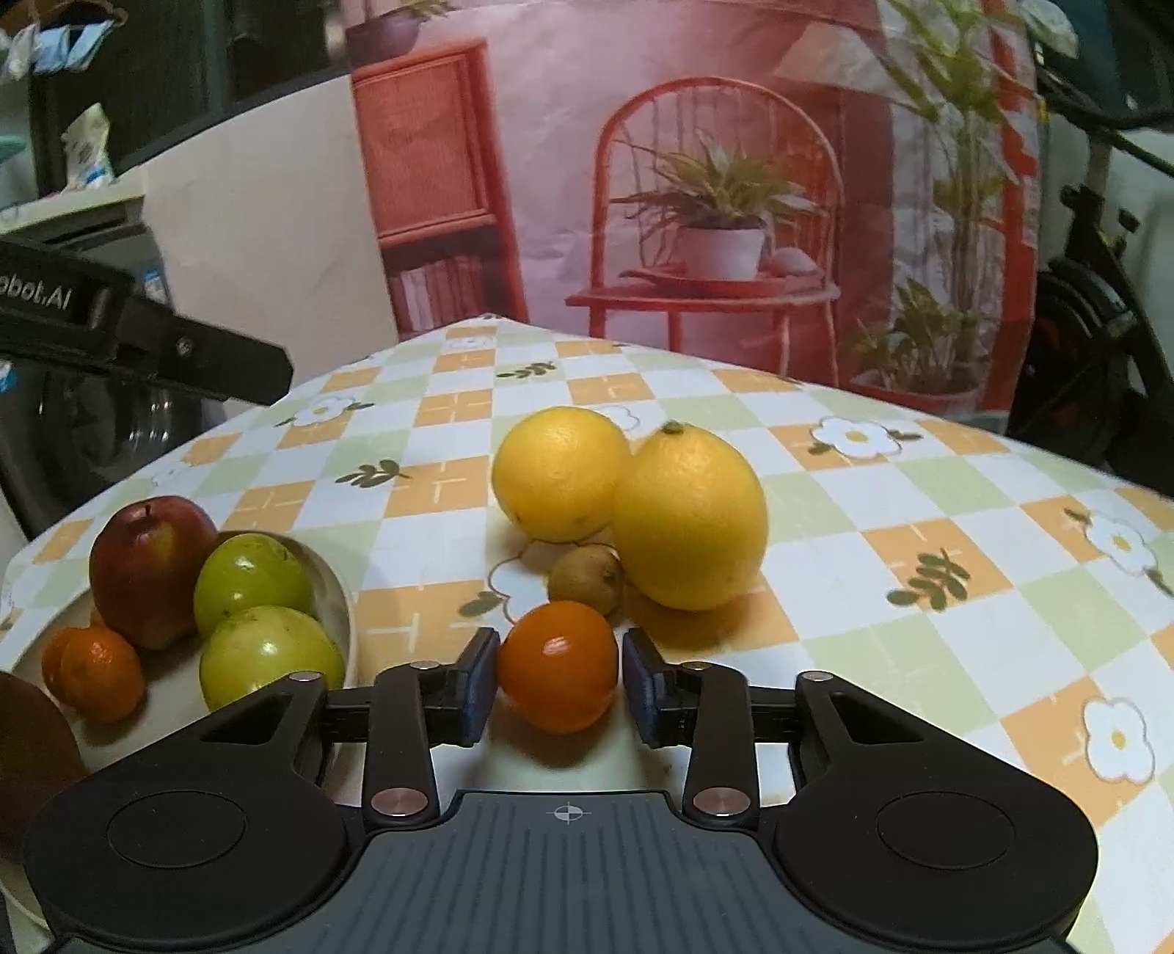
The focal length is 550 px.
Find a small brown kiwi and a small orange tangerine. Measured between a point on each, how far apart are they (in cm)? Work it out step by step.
Small brown kiwi: pixel (587, 579), depth ≈ 18.3 cm
Small orange tangerine: pixel (559, 664), depth ≈ 12.8 cm
Difference in the image plane ≈ 1.7 cm
Depth difference = 18.3 − 12.8 = 5.5 cm
Distance = √(difference in the image plane² + depth difference²) = √(1.7² + 5.5²) = 5.8 cm
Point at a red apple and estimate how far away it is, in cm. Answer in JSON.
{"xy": [150, 569], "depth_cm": 16.3}
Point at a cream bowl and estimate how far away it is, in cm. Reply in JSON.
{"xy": [334, 587], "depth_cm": 18.2}
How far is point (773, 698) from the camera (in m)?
0.088
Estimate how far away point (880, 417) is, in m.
0.309
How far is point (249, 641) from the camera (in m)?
0.133
